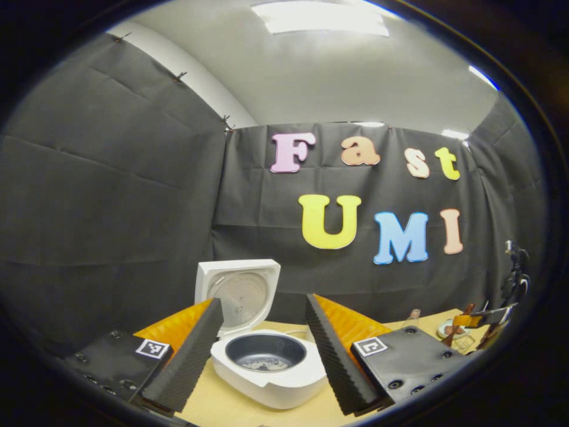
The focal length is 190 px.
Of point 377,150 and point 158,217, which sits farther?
point 377,150

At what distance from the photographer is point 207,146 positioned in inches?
44.23

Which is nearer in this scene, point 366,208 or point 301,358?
point 301,358

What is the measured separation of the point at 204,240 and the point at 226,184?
448 mm

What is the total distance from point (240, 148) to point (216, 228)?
2.267 ft

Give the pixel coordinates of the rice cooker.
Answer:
(269,362)

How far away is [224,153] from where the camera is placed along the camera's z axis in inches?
51.59

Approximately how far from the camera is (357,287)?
89.0 cm

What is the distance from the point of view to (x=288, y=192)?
1.122m

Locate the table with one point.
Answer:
(227, 409)

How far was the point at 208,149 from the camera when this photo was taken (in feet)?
3.725

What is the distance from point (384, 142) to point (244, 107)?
2585mm

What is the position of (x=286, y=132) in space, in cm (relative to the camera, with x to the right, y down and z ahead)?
(2.7, -67.7, 128.3)

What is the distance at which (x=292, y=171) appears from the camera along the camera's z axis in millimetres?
1167

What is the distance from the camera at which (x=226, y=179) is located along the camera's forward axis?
1.228 metres

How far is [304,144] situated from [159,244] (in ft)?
3.661

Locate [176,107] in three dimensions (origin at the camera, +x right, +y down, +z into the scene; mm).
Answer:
(-611, -716, 811)

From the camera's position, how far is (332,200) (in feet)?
3.461

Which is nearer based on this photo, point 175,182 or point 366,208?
point 175,182
